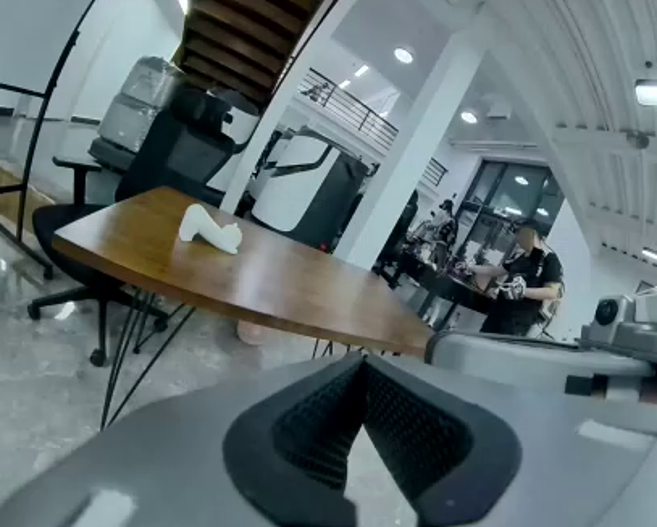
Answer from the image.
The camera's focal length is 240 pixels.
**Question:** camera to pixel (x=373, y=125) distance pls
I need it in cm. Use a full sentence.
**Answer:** The estimated depth of pixel (x=373, y=125) from the camera is 647.4 centimetres.

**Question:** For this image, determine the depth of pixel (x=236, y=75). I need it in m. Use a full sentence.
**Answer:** The camera sees pixel (x=236, y=75) at a depth of 2.427 metres.

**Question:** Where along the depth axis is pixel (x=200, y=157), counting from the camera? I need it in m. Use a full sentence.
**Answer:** Seen from the camera, pixel (x=200, y=157) lies at a depth of 1.000 metres.

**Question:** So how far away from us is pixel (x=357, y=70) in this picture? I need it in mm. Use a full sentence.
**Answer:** Pixel (x=357, y=70) sits 5770 millimetres from the camera.

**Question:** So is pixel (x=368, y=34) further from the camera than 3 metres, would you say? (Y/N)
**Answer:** Y

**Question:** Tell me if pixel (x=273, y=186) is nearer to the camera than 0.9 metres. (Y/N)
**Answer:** N

